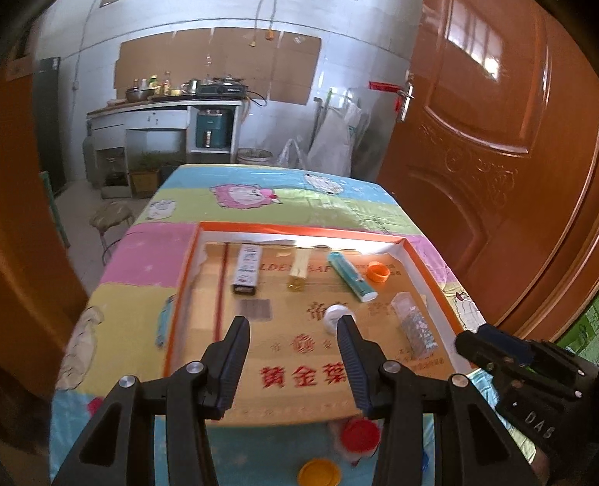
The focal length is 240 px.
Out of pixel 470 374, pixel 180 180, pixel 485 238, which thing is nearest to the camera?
pixel 470 374

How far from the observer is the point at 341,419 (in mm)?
152

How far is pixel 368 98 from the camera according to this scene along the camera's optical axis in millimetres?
1771

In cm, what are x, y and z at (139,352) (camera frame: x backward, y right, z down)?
(-16.0, -14.3, 9.5)

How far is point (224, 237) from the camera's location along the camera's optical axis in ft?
0.969

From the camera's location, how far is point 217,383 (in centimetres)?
6.7

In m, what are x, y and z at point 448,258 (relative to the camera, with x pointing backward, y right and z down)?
(-0.640, 0.471, 0.041)

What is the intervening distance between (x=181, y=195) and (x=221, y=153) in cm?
132.0

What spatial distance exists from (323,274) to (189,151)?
1.593m

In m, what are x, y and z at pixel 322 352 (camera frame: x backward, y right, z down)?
(-0.201, 0.022, 0.101)

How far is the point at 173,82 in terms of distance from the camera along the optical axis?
4.711ft

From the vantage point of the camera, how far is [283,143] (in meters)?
1.915

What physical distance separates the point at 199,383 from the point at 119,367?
0.511 ft

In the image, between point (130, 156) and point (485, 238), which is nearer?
point (485, 238)

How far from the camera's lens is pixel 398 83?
170.2cm

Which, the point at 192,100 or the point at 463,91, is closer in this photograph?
the point at 463,91

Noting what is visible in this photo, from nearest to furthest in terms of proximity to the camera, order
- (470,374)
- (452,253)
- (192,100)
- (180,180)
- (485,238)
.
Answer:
(470,374), (180,180), (485,238), (452,253), (192,100)

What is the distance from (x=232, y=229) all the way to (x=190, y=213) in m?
0.112

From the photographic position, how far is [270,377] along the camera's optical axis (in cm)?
17.4

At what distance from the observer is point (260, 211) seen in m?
0.389

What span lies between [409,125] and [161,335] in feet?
3.384

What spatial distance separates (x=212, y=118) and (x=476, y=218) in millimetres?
1607

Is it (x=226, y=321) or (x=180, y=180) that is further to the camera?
(x=180, y=180)
